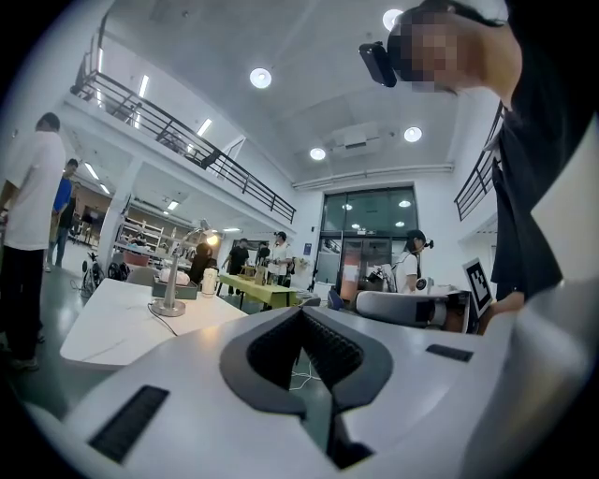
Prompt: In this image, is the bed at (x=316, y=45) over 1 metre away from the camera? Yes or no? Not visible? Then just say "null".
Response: null

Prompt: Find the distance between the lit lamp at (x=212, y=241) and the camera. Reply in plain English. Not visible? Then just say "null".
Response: Looks like 0.64 metres.

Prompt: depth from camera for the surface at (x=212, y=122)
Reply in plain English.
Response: Looks like 3.71 metres.

